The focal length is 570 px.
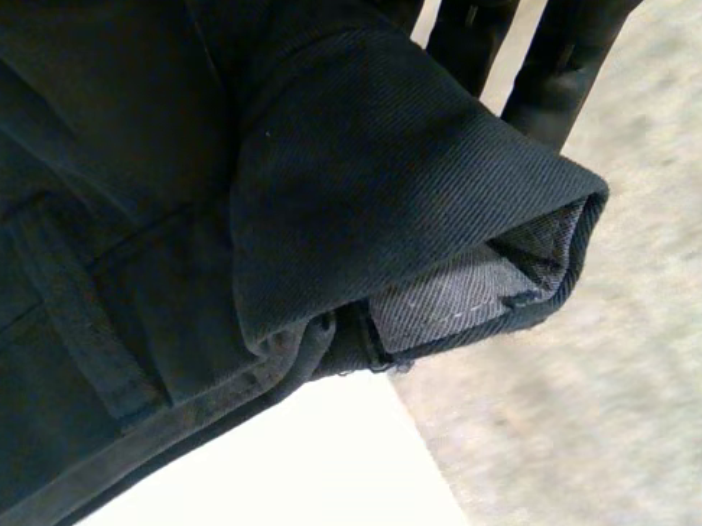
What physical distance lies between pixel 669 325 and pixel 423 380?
0.277 metres

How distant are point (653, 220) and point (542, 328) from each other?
162 millimetres

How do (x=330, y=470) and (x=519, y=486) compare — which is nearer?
(x=330, y=470)

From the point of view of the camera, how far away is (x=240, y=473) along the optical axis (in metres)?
0.466

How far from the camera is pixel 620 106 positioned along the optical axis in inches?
23.55

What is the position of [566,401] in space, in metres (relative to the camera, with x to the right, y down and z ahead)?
(0.238, 0.151, 0.653)

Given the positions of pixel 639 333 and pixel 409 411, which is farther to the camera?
pixel 409 411

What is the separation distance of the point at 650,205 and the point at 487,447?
32.9cm

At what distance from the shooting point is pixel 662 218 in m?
0.594

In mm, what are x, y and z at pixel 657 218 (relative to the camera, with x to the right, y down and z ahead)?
(313, -46, 596)

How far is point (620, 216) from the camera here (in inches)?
24.00

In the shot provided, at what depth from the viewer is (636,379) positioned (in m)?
0.620

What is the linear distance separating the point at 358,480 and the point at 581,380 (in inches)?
10.47

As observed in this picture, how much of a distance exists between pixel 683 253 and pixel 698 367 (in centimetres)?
11.5

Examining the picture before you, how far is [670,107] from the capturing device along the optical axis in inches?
22.81

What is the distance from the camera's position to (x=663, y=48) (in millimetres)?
576

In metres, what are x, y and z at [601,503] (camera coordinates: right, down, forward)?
(0.271, 0.260, 0.649)

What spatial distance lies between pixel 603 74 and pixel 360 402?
44.5 cm

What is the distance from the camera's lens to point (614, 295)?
621 mm

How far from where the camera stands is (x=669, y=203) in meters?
0.590

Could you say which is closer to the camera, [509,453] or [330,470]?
[330,470]
